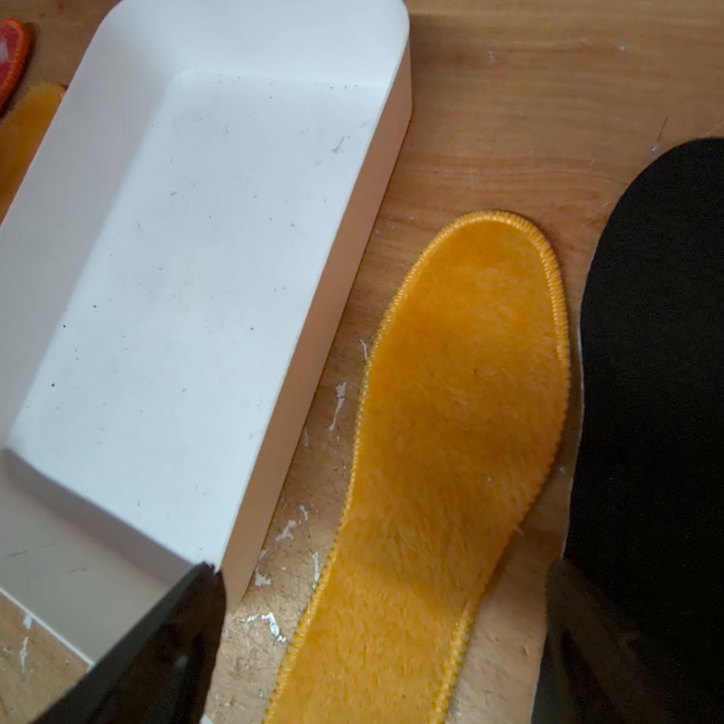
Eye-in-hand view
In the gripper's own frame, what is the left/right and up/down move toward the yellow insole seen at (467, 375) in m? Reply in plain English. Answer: 0.034 metres right and 0.005 metres up in the gripper's own frame.
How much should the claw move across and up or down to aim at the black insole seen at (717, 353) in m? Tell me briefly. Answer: Just 0.117 metres right and 0.024 metres up.
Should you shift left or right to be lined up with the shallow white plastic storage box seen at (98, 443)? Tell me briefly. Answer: The shallow white plastic storage box seen at (98, 443)? left.
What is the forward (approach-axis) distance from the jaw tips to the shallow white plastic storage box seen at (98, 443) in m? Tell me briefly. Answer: It's 0.103 metres.
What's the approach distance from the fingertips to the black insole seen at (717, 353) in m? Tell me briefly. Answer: The black insole seen at (717, 353) is 0.066 metres ahead.
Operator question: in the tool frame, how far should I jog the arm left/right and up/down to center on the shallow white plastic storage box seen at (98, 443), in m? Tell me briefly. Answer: The gripper should go 0.147 metres left and 0.044 metres down.
